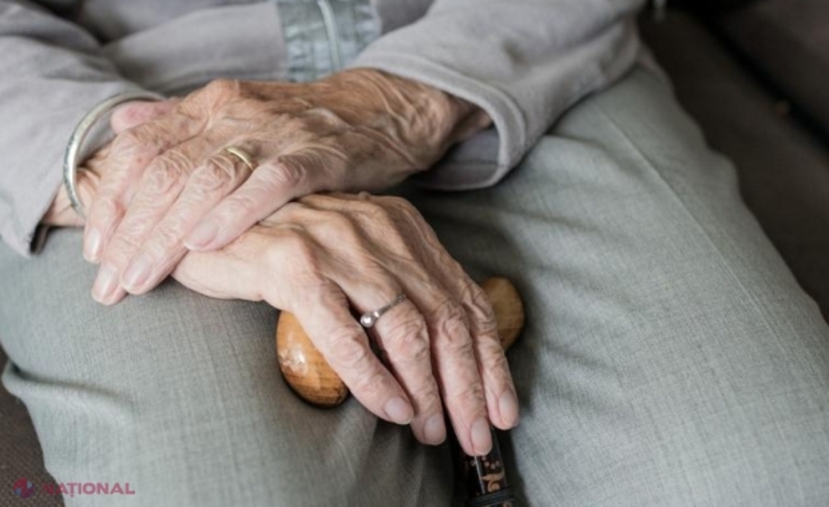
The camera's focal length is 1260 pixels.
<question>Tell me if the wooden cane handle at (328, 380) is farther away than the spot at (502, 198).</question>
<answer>no</answer>
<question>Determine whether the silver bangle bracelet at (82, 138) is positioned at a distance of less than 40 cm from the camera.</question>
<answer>no</answer>
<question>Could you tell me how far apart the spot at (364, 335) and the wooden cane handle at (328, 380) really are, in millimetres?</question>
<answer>around 27 mm</answer>
